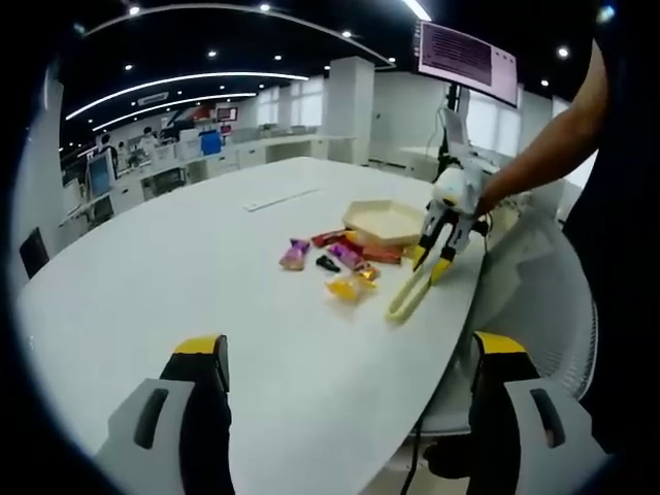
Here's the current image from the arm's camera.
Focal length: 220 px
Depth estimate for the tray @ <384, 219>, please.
Estimated at 55.4 cm.
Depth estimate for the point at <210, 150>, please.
Estimated at 196.5 cm.
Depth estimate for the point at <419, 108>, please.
Estimated at 399.1 cm.
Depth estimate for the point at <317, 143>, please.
Estimated at 309.9 cm.
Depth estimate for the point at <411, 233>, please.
Estimated at 49.3 cm.
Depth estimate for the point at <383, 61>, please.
Estimated at 355.3 cm.
